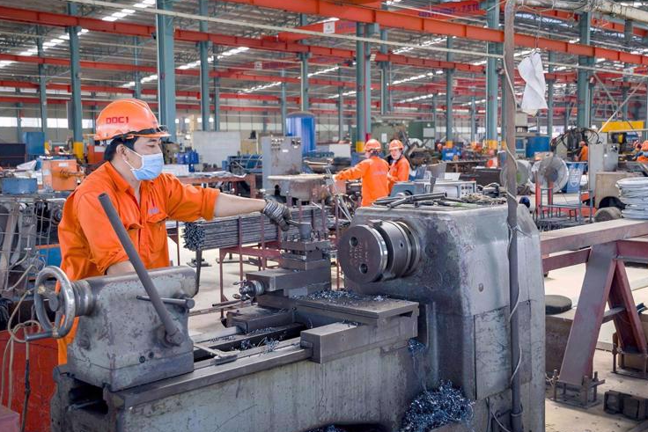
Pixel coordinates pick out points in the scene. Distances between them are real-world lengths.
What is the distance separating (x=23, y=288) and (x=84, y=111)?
27241mm

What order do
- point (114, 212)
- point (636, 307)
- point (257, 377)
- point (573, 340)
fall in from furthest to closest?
point (636, 307) → point (573, 340) → point (257, 377) → point (114, 212)

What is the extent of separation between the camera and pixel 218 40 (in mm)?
16612

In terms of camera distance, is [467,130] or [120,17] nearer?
[120,17]

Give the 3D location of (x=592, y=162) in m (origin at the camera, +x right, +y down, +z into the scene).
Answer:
(3.78, -0.75, 9.19)

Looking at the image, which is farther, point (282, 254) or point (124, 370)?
point (282, 254)

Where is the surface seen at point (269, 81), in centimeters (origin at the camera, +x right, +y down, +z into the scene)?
(-216, -536, 2597)

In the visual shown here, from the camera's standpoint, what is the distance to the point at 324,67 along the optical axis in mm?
25618

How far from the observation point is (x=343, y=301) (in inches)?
79.7

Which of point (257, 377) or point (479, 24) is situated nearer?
point (257, 377)

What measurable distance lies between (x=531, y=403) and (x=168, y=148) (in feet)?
26.8

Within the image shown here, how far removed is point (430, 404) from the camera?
204 cm

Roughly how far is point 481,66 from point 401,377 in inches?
865

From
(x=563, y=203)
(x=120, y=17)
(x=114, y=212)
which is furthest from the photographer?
(x=120, y=17)

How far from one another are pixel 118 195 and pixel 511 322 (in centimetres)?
138

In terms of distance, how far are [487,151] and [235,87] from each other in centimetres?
1510

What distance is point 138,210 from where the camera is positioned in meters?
2.24

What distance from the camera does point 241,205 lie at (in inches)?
96.2

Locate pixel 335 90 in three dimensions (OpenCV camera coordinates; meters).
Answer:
(0.57, -6.02, 31.21)

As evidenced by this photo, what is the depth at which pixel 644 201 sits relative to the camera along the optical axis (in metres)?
3.72

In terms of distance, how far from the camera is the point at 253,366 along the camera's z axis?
62.1 inches

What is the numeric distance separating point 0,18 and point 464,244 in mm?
13935

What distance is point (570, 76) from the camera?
993 inches
